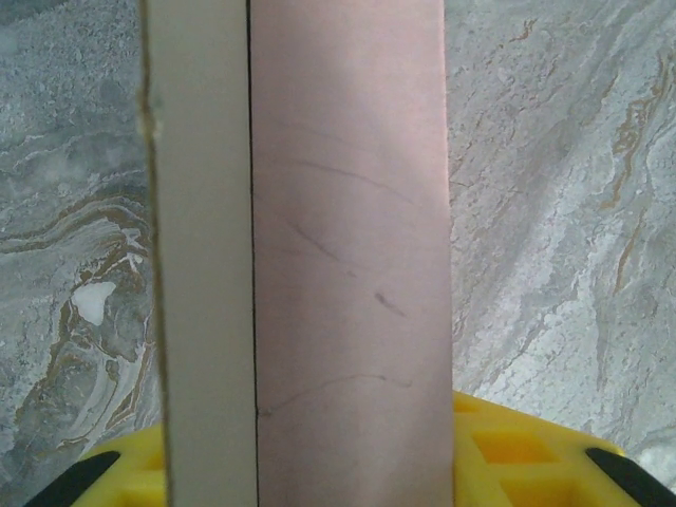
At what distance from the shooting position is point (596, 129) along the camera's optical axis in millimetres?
192

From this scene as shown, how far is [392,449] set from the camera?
2.37 inches

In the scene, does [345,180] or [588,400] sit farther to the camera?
[588,400]

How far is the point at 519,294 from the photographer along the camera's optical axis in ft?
0.64

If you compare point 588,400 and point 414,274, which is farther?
point 588,400

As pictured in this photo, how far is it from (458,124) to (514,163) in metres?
0.03

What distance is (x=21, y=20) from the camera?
19.1cm

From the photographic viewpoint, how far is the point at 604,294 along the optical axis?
0.635 feet

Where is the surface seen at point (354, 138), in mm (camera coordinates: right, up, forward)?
(2, 17, 60)

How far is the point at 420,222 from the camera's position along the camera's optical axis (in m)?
0.06

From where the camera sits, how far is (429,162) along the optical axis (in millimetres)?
62

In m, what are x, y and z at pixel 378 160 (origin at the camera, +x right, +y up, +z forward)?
(0.005, 0.014, 0.060)

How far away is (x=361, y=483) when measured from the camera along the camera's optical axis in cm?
6.0

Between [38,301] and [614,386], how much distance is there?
275mm

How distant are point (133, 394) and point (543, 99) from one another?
23.7 centimetres

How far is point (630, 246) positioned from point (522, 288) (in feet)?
0.18

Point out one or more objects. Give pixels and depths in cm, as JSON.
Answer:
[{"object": "pink panel", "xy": [349, 243], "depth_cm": 5.9}]
